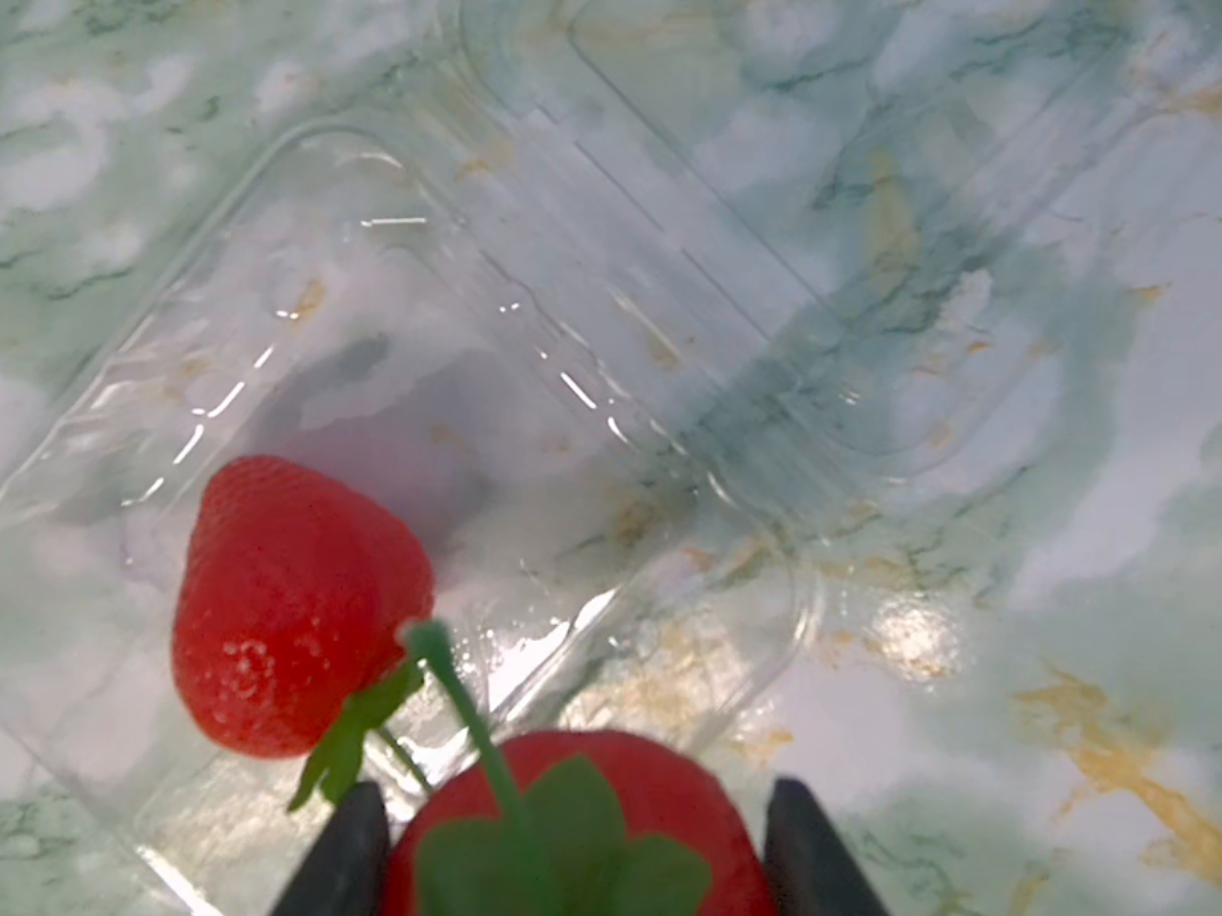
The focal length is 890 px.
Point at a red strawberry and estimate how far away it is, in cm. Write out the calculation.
Position in the image: (307, 578)
Opposite edges: (185, 566), (392, 670)
Size in pixels = √((392 − 185)² + (670 − 566)²) = 232 px
Physical size ≈ 3.3 cm
Depth = focal length × physical size ÷ size in pixels = 890 × 3.3 ÷ 232 = 12.7 cm
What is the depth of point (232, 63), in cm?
15.3
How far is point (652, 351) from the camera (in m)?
0.154
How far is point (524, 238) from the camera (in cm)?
15.3
